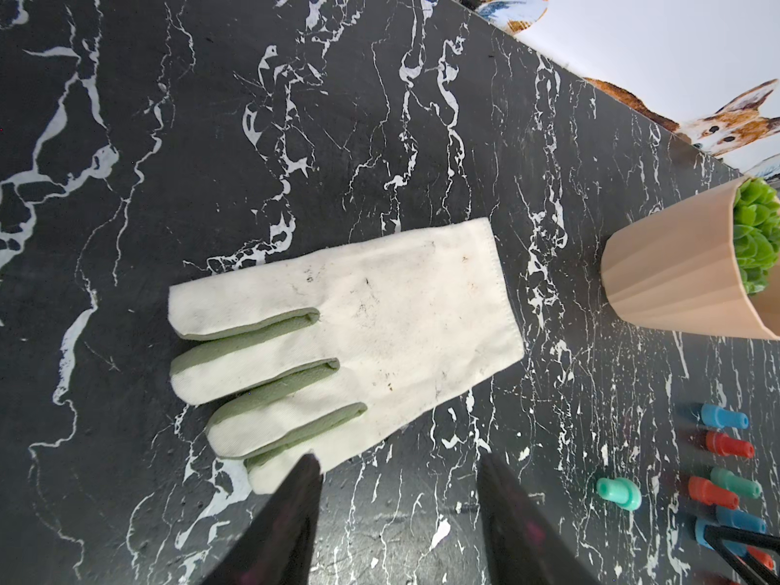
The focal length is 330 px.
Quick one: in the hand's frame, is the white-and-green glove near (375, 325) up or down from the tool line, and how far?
down 4.6 cm
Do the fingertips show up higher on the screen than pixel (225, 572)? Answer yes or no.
yes
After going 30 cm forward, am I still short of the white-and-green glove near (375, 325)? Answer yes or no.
no
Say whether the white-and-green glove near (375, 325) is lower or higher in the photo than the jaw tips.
higher
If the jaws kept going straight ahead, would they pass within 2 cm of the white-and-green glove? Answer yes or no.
no
